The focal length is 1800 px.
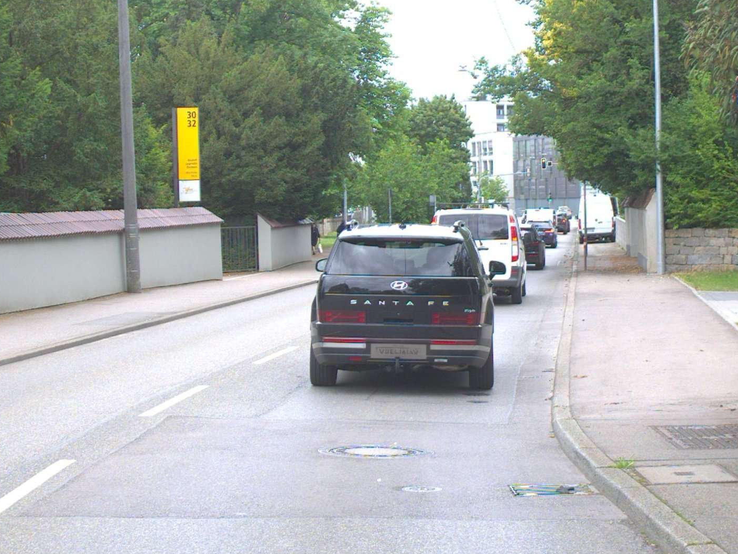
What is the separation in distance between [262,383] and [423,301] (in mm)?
2806

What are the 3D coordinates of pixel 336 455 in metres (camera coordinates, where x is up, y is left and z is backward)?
(-1.31, 0.24, -13.35)

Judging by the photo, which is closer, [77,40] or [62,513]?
[62,513]

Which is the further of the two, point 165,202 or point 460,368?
point 165,202

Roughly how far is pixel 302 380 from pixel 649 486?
30.4 ft

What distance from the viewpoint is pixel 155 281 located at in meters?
41.7

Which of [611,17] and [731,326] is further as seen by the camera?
[611,17]

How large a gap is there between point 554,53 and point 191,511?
42.7m

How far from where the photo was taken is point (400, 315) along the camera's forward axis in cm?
1728

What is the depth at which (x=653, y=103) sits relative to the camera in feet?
156

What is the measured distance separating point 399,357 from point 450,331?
555mm

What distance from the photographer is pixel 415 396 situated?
18.2m

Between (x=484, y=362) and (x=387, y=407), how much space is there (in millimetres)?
1052

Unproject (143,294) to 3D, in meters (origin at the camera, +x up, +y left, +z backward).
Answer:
(-0.40, 5.24, -41.64)

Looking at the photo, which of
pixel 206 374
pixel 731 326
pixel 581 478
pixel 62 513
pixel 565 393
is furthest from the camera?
pixel 731 326

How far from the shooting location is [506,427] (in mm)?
15530

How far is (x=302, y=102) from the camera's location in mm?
61695

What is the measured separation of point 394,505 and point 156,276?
31.4 metres

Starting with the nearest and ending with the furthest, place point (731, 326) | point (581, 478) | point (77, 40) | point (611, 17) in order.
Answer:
point (581, 478), point (731, 326), point (77, 40), point (611, 17)

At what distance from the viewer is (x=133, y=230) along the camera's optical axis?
41.1m

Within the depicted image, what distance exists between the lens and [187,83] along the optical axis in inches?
2436

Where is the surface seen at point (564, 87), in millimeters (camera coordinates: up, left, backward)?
(5472, -5700, -52376)

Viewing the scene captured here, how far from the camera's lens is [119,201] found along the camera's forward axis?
42756mm
